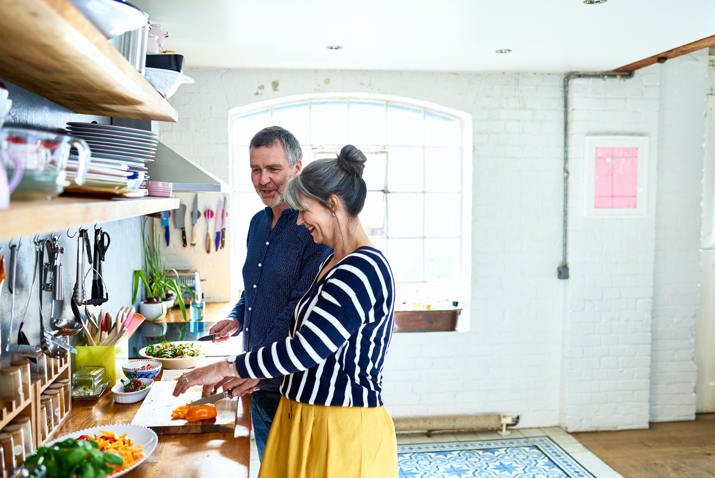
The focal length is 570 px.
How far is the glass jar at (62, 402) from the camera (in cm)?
180.2
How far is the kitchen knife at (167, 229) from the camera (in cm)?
416.8
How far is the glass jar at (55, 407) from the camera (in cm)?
175.1
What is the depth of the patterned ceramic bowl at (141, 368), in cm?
225.2
